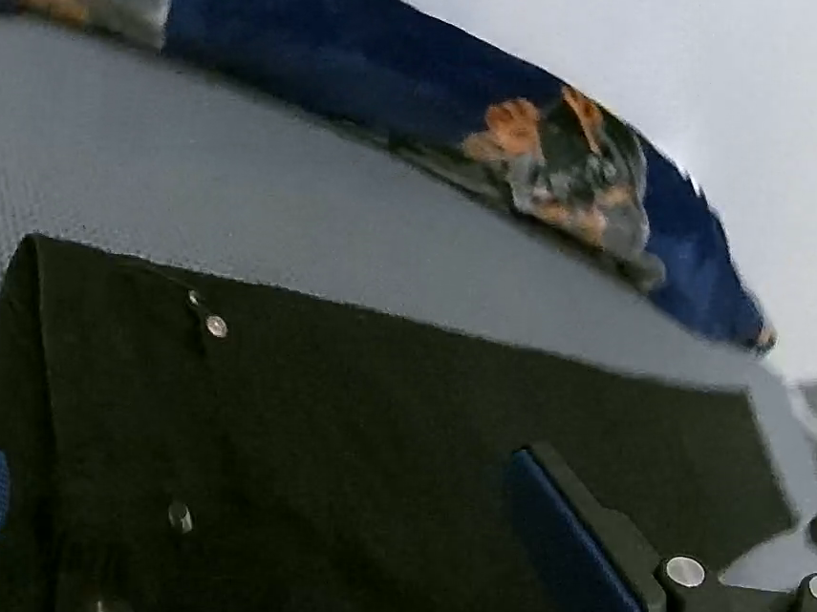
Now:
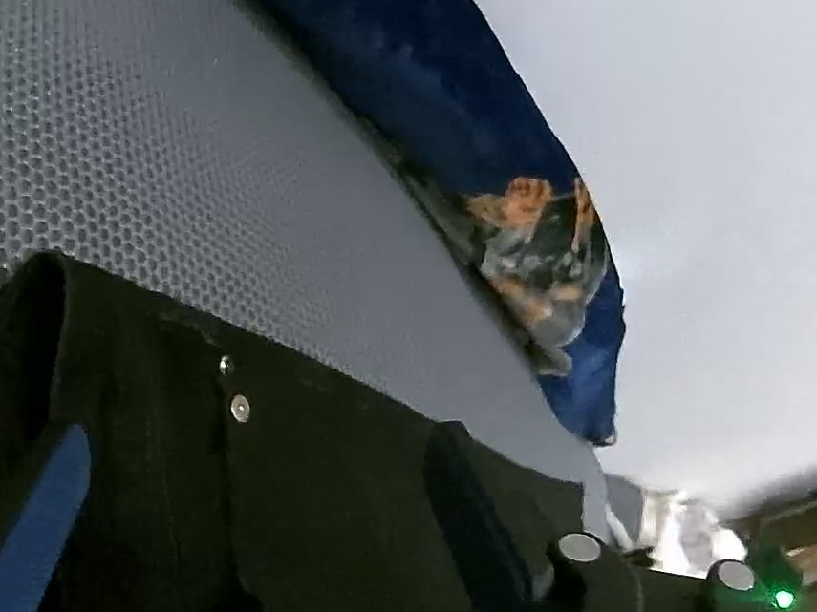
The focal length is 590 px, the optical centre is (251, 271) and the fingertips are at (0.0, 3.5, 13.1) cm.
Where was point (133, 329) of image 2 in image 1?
[101, 288]
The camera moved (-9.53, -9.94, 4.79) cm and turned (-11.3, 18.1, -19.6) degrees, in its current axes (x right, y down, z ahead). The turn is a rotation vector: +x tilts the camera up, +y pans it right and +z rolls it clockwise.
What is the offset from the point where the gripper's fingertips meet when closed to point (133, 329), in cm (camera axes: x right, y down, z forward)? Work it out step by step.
Match in image 1: (101, 288)
Lens distortion: small
Without the rotation = (101, 288) rotated by (11.3, -18.1, 19.6) degrees = (-101, 69)
Shift in y = 69 − 329 = -260 px
Pixels from centre = 69 − 271 = -202 px
Depth = (focal length × move down − pixels from centre × move ahead) / shift = (590 × (-9.94) − (-202) × 4.79) / (-260) = (-5864.6 − (-967.58)) / (-260) = -4897.02 / (-260) = 18.8 cm
Right of the camera = (x − centre x) × depth / focal length = (133 − 251) × 18.8 / 590 = -3.8 cm
Down from the camera = (y − centre y) × depth / focal length = (329 − 271) × 18.8 / 590 = 1.8 cm
From the fingertips = (right, down, depth) − fingertips = (-3.8, 1.8, 18.8) − (0.0, 3.5, 13.1) = (-3.8, -1.7, 5.7) cm
Between the fingers? no
